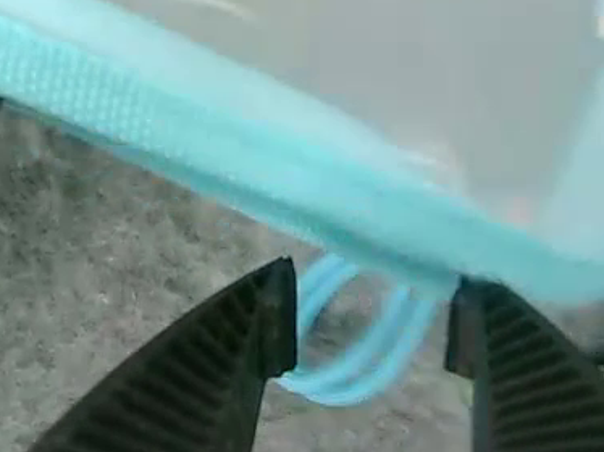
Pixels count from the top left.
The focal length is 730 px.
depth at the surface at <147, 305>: 233mm
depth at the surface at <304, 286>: 225mm
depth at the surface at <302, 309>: 229mm
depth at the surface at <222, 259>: 224mm
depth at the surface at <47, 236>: 225mm
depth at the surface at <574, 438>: 90mm
